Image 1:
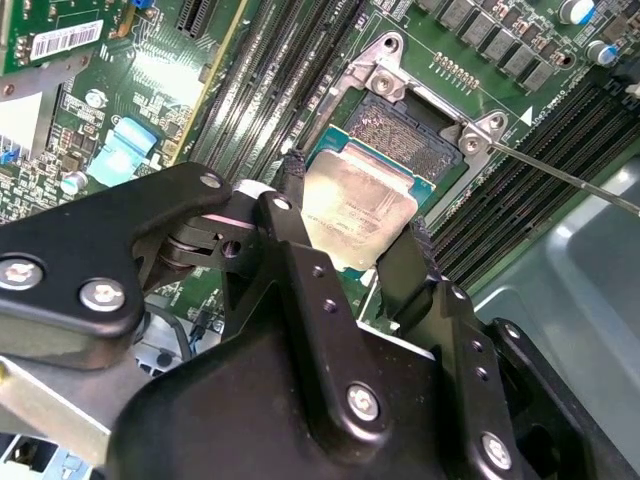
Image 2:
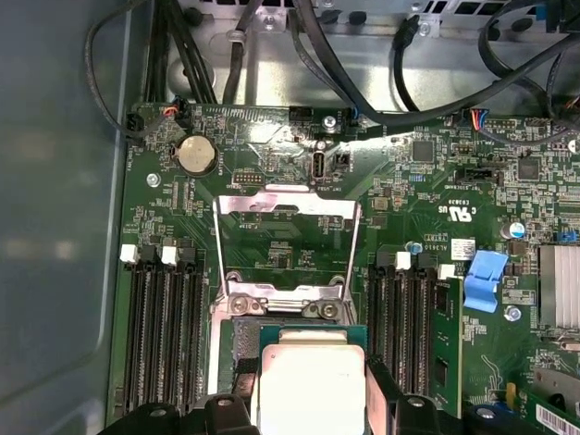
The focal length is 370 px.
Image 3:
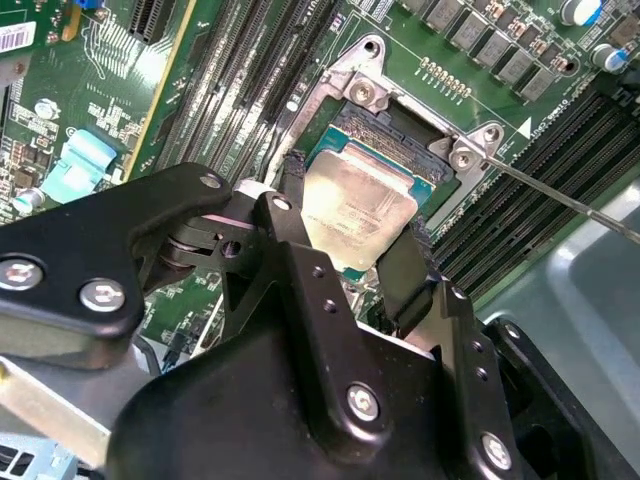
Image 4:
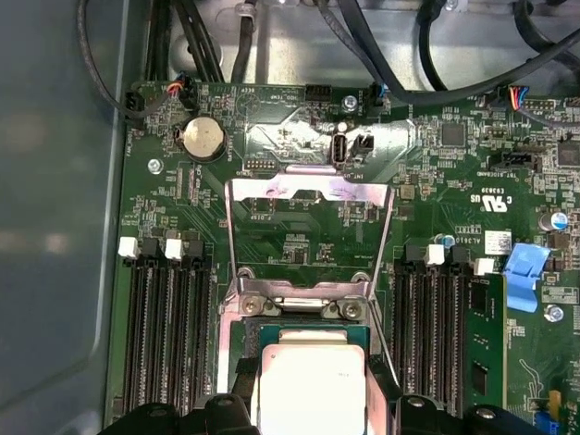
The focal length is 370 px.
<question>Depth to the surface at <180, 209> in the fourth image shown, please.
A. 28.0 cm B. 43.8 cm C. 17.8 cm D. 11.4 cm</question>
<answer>C</answer>
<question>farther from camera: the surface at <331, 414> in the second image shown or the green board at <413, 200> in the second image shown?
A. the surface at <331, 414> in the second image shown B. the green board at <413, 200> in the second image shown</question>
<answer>B</answer>
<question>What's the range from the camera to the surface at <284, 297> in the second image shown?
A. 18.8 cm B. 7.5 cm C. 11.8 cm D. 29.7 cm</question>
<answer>A</answer>
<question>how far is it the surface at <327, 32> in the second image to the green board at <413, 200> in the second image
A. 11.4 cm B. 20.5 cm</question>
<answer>A</answer>
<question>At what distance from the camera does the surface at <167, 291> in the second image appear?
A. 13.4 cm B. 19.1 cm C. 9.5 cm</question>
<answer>B</answer>
